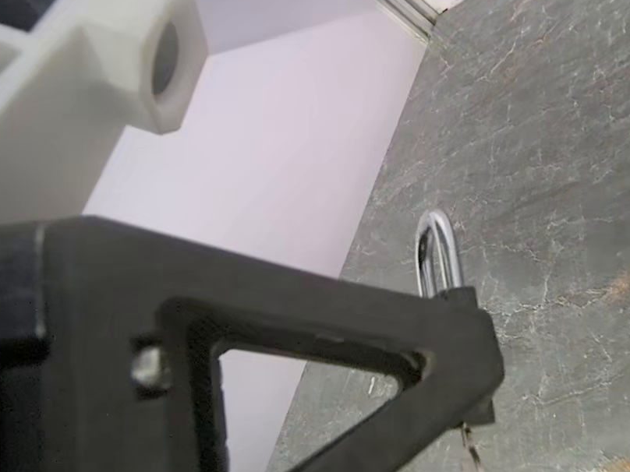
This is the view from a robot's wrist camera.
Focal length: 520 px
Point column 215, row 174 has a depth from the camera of 69.6cm.
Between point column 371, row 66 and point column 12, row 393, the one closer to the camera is point column 12, row 393.
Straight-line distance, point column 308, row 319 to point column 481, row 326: 3.6cm.
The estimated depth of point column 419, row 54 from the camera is 80.0cm.
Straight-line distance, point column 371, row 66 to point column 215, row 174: 26.7cm.
